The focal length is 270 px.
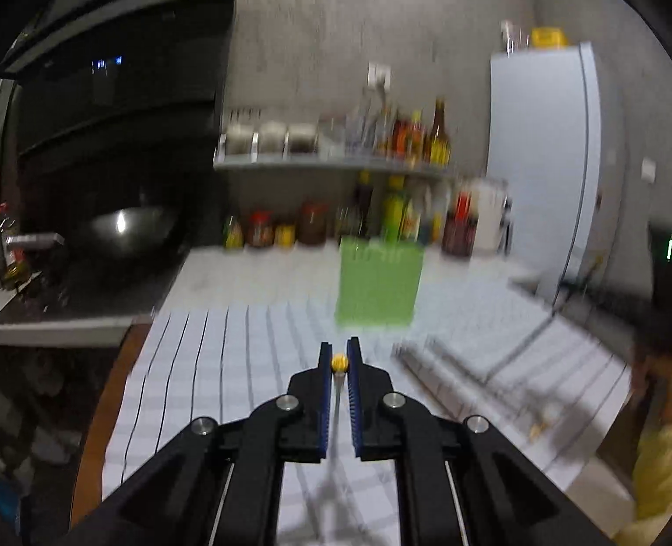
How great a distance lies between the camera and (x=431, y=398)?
0.312 m

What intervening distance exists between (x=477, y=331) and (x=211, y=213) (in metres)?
0.801

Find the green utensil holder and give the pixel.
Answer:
(378, 288)

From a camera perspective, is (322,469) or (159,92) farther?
(159,92)

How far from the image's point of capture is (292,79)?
2.291 ft

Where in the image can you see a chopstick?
(339, 362)

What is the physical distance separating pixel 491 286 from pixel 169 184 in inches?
39.39

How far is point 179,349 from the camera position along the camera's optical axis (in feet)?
1.198

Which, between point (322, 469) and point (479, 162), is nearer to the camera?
point (322, 469)

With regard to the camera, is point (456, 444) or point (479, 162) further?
point (479, 162)

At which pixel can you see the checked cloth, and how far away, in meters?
[232, 384], 0.315 meters

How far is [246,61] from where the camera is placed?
0.628 metres

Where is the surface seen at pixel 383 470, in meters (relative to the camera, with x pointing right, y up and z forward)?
(0.048, -0.199, 0.217)

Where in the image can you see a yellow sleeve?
(656, 471)

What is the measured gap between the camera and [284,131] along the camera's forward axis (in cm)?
68.6

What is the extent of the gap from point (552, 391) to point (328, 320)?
16.34 inches

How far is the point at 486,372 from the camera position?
1.157ft

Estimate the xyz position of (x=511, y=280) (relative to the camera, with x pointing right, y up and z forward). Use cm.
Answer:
(55.2, -1.9, 72.2)

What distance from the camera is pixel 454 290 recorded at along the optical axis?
0.631 meters

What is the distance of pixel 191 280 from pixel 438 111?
3.099 ft

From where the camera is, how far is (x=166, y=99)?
0.557 metres
